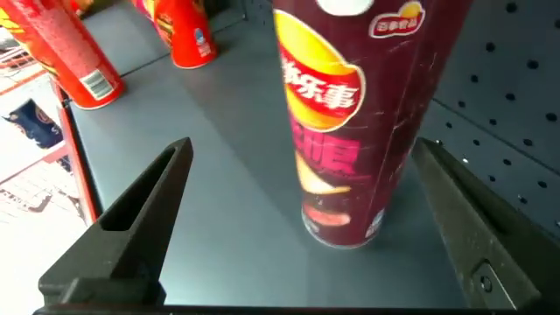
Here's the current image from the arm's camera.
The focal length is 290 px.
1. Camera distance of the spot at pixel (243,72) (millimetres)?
384 millimetres, roughly.
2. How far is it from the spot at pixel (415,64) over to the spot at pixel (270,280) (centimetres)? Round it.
I'd say 18 centimetres.
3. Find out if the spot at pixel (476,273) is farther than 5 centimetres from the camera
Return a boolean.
True
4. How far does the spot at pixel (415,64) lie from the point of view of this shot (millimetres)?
Around 96 millimetres.
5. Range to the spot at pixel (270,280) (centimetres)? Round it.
Its depth is about 22 centimetres.
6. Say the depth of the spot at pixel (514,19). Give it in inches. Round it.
Its depth is about 7 inches.
